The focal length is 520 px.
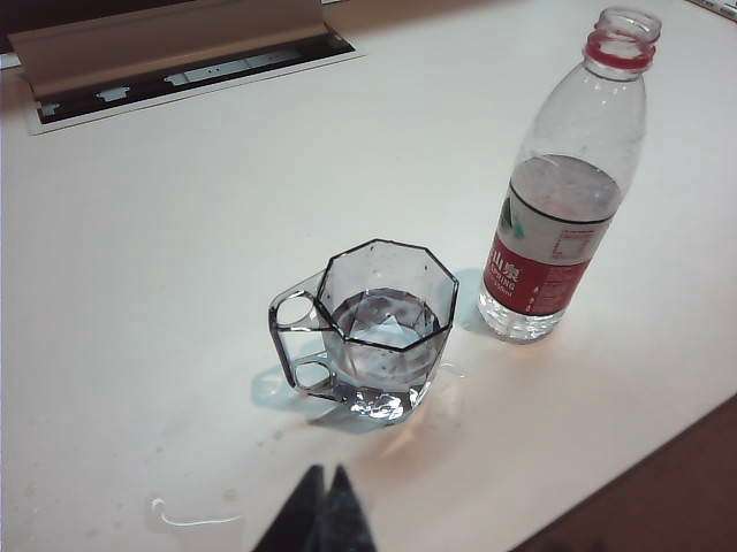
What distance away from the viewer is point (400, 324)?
35.7 centimetres

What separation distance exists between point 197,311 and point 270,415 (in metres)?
0.11

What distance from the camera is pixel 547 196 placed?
0.993ft

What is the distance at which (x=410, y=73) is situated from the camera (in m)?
0.66

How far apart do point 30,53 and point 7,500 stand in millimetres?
493

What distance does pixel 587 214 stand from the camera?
0.995 feet

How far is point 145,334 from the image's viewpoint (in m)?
0.39

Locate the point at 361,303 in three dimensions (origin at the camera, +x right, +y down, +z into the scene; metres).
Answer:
(-0.011, 0.017, 0.342)

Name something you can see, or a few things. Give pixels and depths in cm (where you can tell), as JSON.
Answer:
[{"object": "bottle", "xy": [565, 190], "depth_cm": 29.8}, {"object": "thin white thread", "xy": [190, 523]}, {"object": "mug", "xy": [381, 328], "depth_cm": 36.4}]

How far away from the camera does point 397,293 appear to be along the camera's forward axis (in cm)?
34.1

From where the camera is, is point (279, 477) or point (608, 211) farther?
point (279, 477)

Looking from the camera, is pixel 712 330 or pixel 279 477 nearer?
pixel 279 477

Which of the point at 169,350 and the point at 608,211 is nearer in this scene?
the point at 608,211

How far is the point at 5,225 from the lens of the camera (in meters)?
0.45

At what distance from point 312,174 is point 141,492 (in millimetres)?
318

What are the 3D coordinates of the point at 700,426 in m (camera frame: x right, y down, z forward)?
(0.223, 0.103, 0.363)

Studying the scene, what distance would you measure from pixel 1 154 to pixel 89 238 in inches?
6.57

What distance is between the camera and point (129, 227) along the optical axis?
0.46 meters
